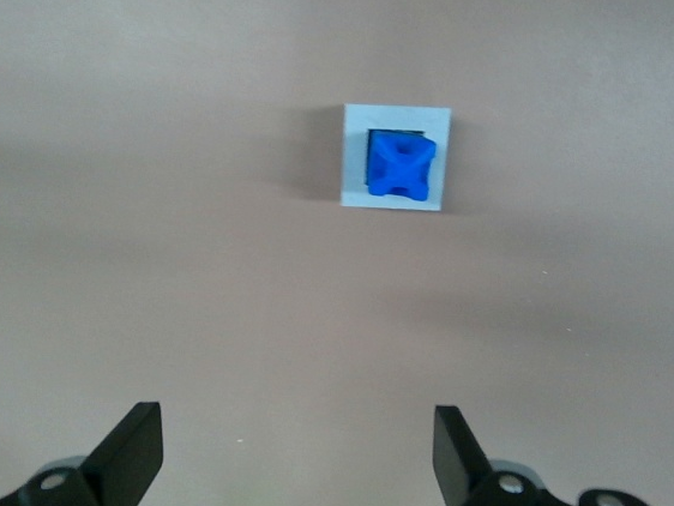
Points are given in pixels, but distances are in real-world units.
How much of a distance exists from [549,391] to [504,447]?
0.096m

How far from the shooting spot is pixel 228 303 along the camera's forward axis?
54.5 centimetres

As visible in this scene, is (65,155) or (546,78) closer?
(546,78)

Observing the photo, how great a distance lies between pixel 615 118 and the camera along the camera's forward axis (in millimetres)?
466

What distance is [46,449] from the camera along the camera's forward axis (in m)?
0.618

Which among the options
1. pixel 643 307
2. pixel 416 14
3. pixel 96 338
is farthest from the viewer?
pixel 96 338

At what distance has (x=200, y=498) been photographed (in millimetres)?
635

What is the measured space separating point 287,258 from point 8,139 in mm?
328

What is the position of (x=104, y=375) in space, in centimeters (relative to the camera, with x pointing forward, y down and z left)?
(58.0, 15.5, 29.3)

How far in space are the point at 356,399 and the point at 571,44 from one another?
0.458m

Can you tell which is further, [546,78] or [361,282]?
[361,282]

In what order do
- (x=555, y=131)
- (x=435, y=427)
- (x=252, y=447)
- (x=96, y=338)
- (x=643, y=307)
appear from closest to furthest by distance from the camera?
(x=435, y=427), (x=555, y=131), (x=643, y=307), (x=96, y=338), (x=252, y=447)

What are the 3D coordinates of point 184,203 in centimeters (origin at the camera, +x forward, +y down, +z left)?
(50.9, -5.5, 16.9)

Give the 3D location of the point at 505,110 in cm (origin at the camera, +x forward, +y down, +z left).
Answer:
(46.7, -14.5, -17.2)

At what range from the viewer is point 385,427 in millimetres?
589

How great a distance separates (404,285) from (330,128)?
0.194m

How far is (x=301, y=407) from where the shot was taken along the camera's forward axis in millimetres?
584

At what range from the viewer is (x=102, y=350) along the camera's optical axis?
0.569 meters

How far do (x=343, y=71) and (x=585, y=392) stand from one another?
18.65 inches

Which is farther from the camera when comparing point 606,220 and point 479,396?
point 479,396

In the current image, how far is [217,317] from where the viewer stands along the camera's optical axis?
0.551 meters

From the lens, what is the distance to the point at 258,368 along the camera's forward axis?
0.570 metres

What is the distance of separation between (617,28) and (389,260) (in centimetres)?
32.1
